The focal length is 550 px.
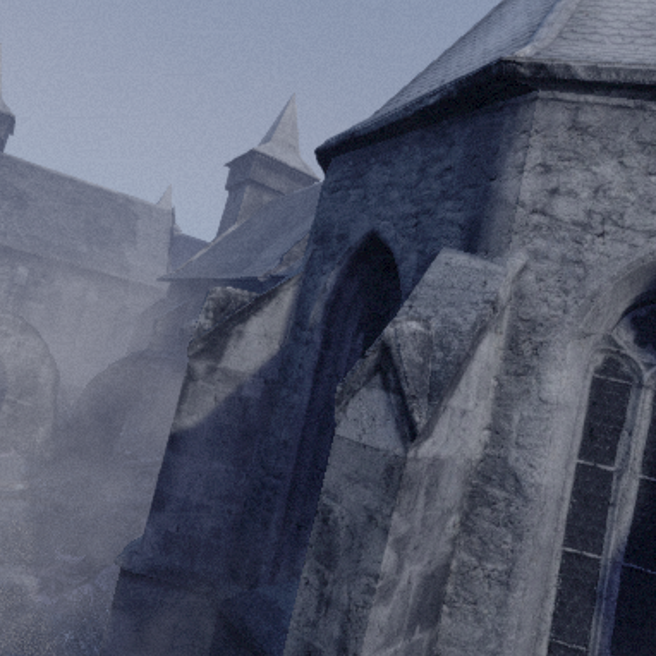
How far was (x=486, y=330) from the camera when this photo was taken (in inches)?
155

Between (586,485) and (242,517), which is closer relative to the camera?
(586,485)

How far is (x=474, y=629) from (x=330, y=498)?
61.3 inches

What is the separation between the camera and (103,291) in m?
34.8

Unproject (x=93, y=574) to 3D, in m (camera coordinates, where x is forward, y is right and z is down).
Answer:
(9.76, -4.23, 4.39)

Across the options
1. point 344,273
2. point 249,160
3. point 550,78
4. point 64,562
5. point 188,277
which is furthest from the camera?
point 249,160

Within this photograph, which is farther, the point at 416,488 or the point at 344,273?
the point at 344,273

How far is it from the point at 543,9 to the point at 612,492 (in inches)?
179

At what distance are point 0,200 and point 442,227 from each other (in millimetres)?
36272

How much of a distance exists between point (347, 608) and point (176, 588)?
358cm

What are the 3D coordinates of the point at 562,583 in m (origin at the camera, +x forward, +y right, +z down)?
(4.36, 1.71, 1.87)

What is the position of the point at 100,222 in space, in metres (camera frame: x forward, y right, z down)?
(36.34, -15.81, -7.34)

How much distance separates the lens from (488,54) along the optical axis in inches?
217

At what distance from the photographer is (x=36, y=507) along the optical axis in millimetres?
12652

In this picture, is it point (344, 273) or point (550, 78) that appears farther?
point (344, 273)

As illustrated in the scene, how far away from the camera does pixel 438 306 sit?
4022mm

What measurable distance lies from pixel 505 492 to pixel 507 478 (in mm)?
96

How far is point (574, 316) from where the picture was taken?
4.11 meters

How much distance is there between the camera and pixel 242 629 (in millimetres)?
5508

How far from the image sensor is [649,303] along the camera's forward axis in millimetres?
4518

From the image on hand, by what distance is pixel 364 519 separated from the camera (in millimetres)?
3345

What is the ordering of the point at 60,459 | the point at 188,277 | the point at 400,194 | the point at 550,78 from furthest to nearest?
1. the point at 188,277
2. the point at 60,459
3. the point at 400,194
4. the point at 550,78

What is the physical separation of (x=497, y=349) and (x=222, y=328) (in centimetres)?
331
